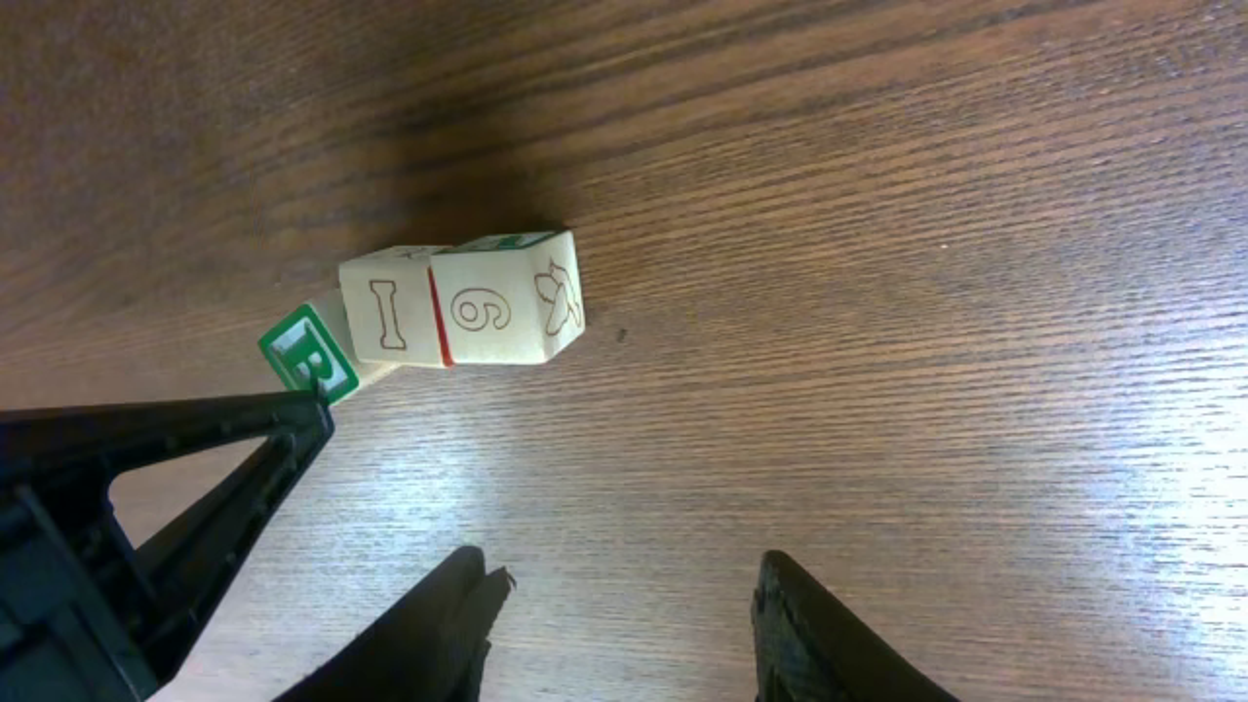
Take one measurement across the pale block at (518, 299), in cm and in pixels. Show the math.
Real span ≈ 3.8 cm
Edge pixels: (441, 310), (580, 291)
Span in the image = √((580 - 441)² + (310 - 291)²) = 140 px
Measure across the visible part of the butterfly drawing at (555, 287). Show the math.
Real span ≈ 1.7 cm
Edge pixels: (550, 264), (564, 325)
Span in the image = √((564 - 550)² + (325 - 264)²) = 63 px
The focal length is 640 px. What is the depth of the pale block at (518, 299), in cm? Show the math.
Distance from the camera = focal length × real span / span in the image = 640 × 3.8 / 140 = 17.4 cm
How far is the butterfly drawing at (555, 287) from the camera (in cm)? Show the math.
Distance from the camera = focal length × real span / span in the image = 640 × 1.7 / 63 = 17.3 cm
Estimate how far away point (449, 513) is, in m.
0.24
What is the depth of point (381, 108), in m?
0.19
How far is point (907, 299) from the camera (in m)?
0.16
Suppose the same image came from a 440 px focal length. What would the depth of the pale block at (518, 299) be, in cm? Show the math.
Distance from the camera = focal length × real span / span in the image = 440 × 3.8 / 140 = 11.9 cm
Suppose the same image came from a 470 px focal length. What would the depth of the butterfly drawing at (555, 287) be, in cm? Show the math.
Distance from the camera = focal length × real span / span in the image = 470 × 1.7 / 63 = 12.7 cm
